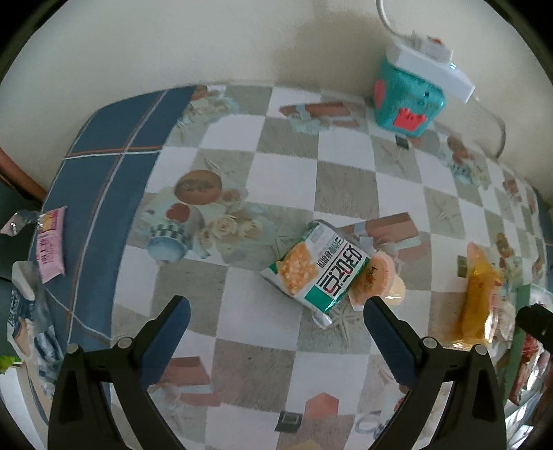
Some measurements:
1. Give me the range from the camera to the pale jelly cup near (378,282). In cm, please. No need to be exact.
14 centimetres or so.
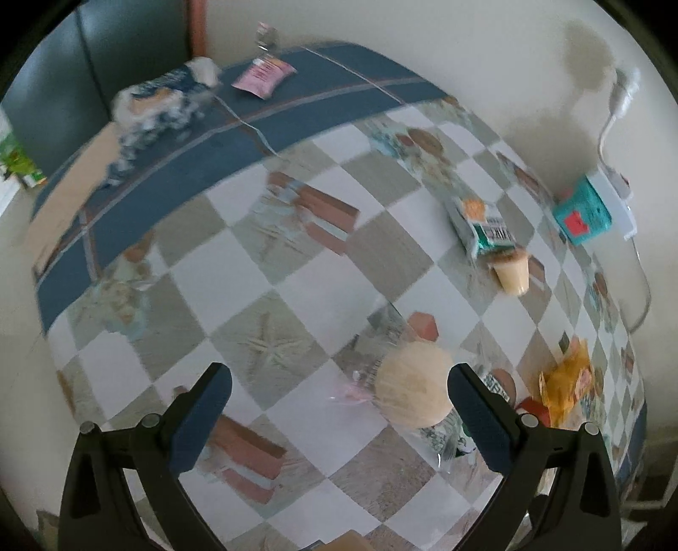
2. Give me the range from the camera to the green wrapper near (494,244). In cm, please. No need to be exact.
21 centimetres or so.
